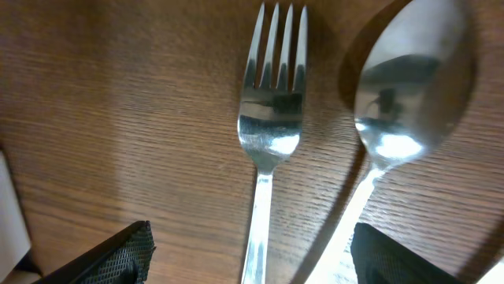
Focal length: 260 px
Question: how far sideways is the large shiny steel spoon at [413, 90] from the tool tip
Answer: right by 2.5 in

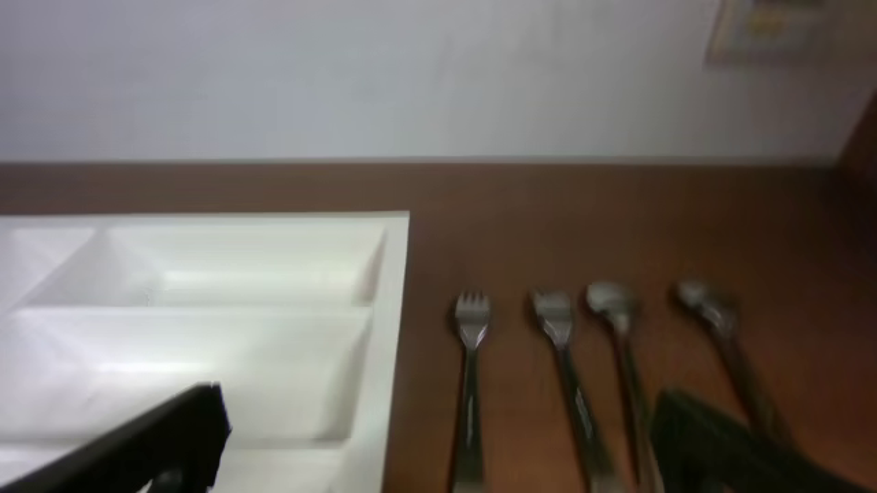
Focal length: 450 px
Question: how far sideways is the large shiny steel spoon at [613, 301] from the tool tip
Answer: right by 5.7 in

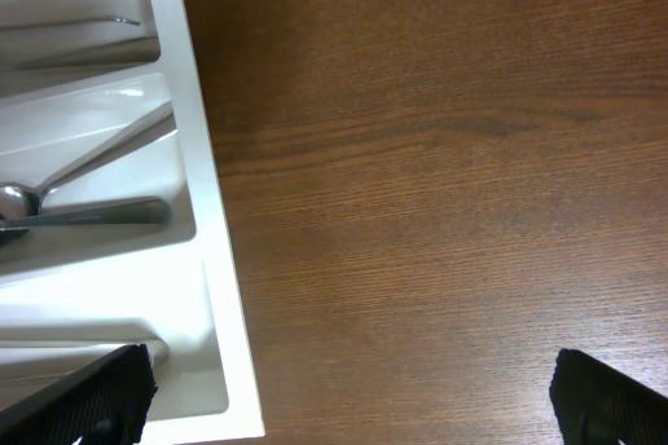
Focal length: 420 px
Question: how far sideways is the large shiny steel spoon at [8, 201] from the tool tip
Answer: left by 9.8 in

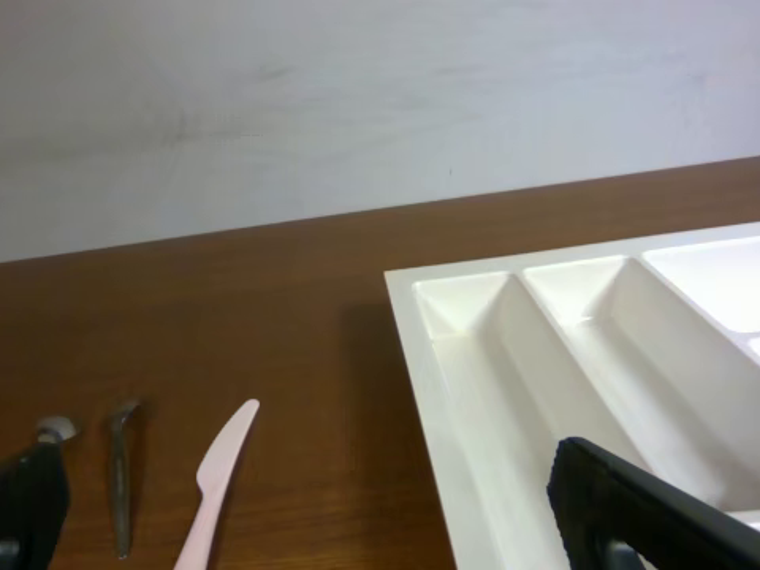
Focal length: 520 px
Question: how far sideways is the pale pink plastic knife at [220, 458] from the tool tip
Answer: left by 2.2 in

